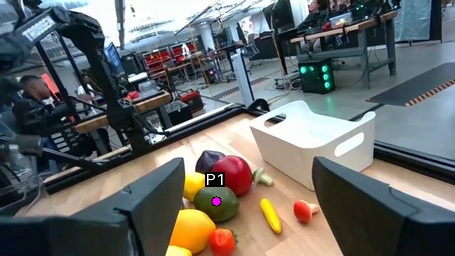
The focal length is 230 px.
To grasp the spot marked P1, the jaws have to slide left.
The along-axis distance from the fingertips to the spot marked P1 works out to seven inches.
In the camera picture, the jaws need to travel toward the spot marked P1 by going down.
